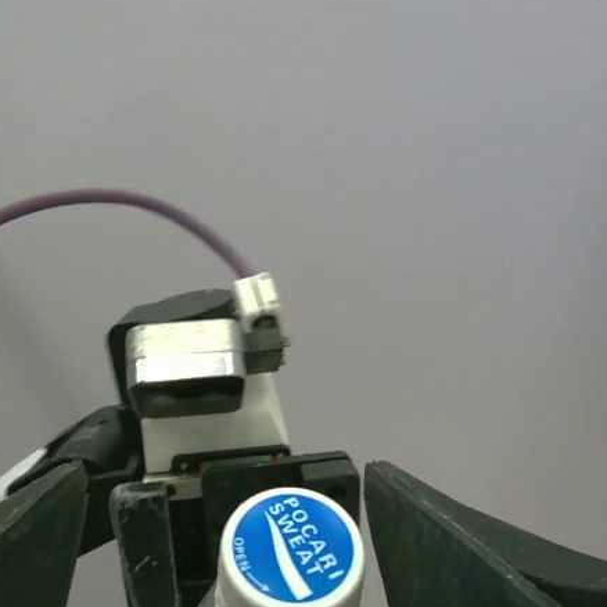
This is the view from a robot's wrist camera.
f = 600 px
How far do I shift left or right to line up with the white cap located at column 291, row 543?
0.014 m to the right.

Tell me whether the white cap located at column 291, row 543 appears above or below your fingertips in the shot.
Below.

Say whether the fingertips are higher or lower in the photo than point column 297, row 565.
Higher.

